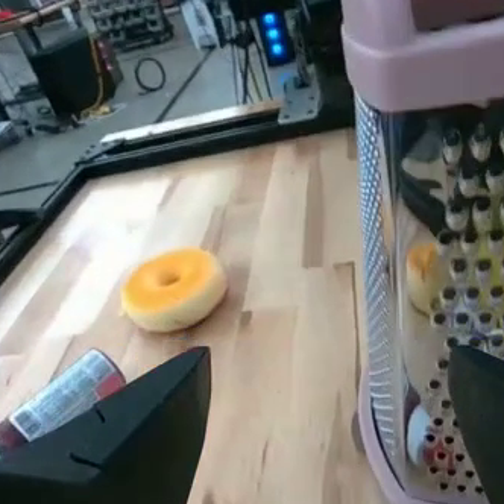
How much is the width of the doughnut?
3.2 inches.
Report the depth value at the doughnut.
14.7 inches.
